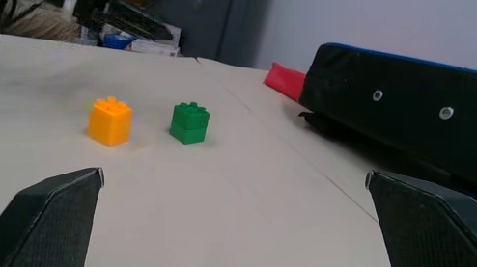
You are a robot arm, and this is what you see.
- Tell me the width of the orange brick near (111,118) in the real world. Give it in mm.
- Somewhere near 42 millimetres.
